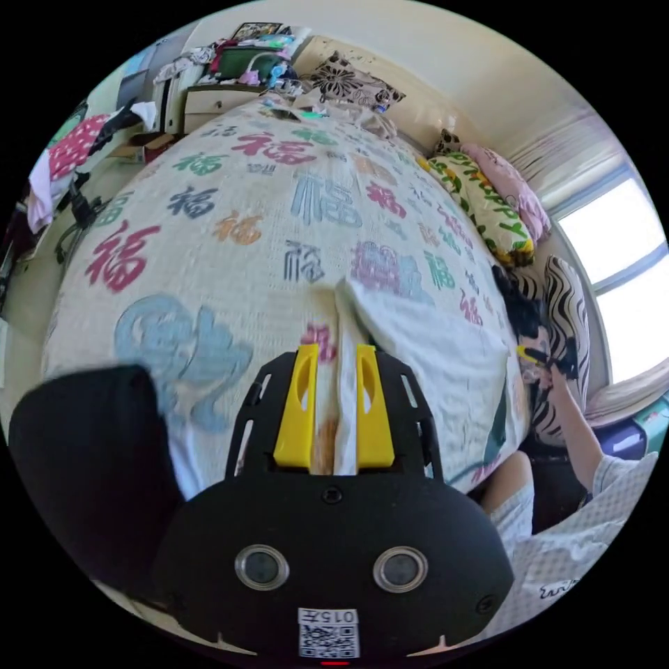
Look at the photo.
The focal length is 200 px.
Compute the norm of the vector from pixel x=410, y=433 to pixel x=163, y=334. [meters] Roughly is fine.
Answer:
0.23
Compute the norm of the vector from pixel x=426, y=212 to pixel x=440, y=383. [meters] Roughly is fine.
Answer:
0.53
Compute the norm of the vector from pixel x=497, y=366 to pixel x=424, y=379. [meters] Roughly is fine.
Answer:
0.35
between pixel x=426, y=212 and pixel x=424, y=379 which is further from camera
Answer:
pixel x=426, y=212
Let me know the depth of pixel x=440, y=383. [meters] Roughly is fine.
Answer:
0.31
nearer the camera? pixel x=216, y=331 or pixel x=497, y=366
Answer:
pixel x=216, y=331
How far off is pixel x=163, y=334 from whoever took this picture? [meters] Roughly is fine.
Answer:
0.15
